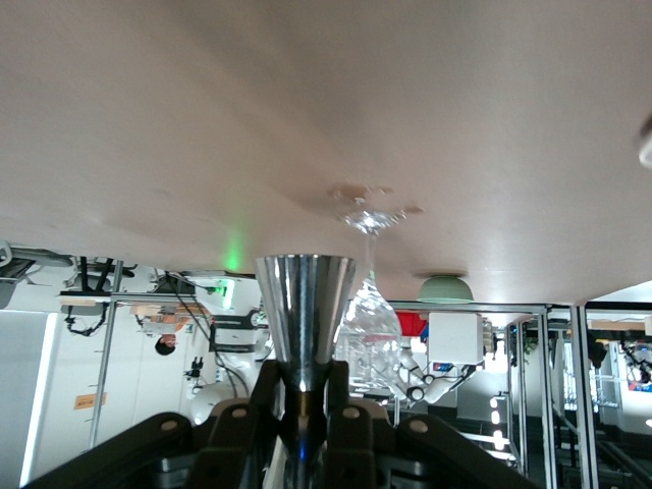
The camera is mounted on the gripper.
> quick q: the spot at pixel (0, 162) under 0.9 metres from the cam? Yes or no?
Yes
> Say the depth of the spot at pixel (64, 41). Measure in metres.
0.199
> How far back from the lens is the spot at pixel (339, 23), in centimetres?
17.9
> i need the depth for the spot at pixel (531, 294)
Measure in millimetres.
1263
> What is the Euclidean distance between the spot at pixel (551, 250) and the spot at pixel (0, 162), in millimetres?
705
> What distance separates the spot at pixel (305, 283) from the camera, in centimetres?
13.6
